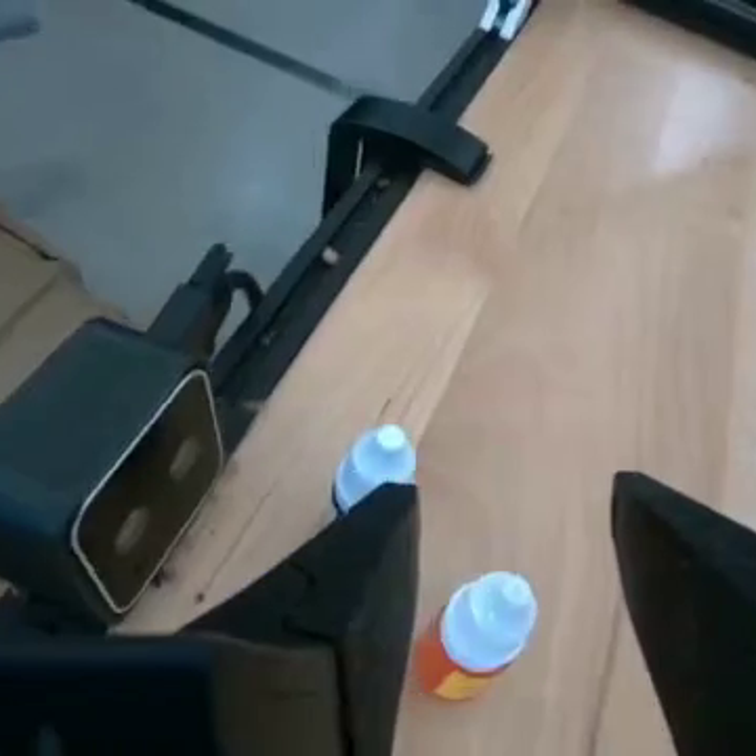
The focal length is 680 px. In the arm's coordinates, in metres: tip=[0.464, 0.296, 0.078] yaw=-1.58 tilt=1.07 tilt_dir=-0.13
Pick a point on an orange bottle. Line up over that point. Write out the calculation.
Orange bottle: pixel (477, 631)
Spot straight below the gripper: (466, 584)
Gap right in the image ≈ 0.003 m
Gap up in the image ≈ -0.008 m
Image right, in the arm's axes = (cos(yaw), sin(yaw)) = (cos(-1.58), sin(-1.58)) = (-0.009, -1.000)
Image up, in the arm's axes = (-sin(yaw), cos(yaw)) = (1.000, -0.009)
Move = gap right × image right + gap up × image up = 0.003 × (-0.009, -1.000) + (-0.008) × (1.000, -0.009) = (-0.008, -0.003) m
Target = tip + move = (0.464, 0.296) + (-0.008, -0.003) = (0.456, 0.293) m
Distance to move = √((-0.008)² + (-0.003)²) = 0.009 m
Already lined up (within 0.02 m)? 0.009 < 0.02, so yes
